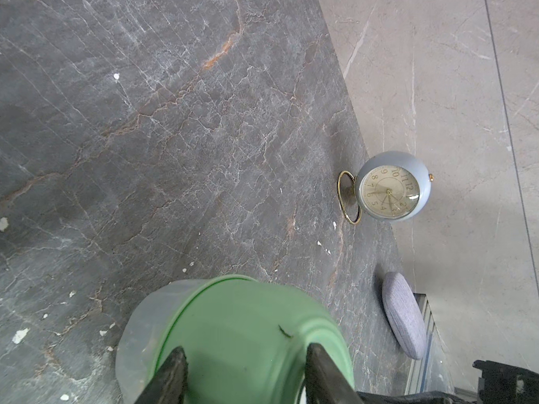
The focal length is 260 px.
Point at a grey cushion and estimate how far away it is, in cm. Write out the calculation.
Pixel: (404, 316)
Edge pixels: (386, 273), (422, 358)
Size in the image = sqrt((422 - 386)^2 + (358 - 273)^2) = 92 px
True size ≈ 15.5 cm
Depth = focal length * true size / size in the image = 260 * 15.5 / 92 = 43.8 cm
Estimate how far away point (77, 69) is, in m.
0.158
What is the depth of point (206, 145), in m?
0.218
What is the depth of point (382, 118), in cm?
48.1
